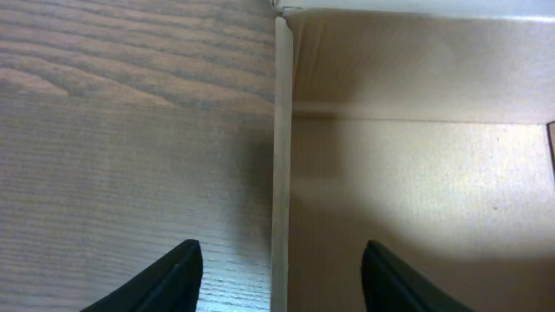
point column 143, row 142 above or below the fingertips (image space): Above
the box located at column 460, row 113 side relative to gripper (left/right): Right
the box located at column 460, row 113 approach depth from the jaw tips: 10 cm
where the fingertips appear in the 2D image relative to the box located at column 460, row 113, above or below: Below
